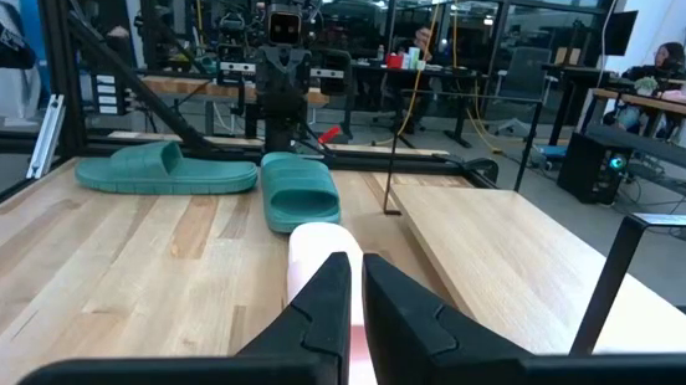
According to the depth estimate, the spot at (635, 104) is 3.21 m from the camera.
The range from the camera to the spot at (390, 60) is 4.17 m.
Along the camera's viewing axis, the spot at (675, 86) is 3.22 m out.
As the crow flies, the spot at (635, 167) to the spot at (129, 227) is 3.65 m.
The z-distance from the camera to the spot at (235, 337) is 0.33 m.
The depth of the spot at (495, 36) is 4.58 m.
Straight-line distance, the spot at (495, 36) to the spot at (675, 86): 1.86 m.
